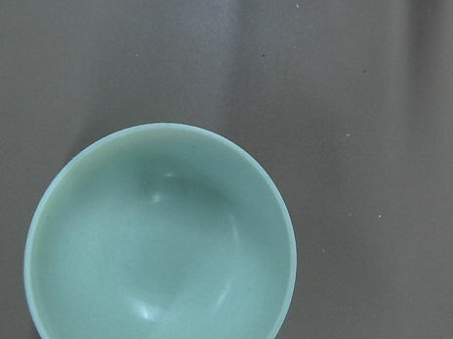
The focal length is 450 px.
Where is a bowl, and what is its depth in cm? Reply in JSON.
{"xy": [161, 244], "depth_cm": 27.6}
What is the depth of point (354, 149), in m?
0.298
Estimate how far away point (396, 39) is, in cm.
31.5
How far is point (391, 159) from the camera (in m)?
0.297
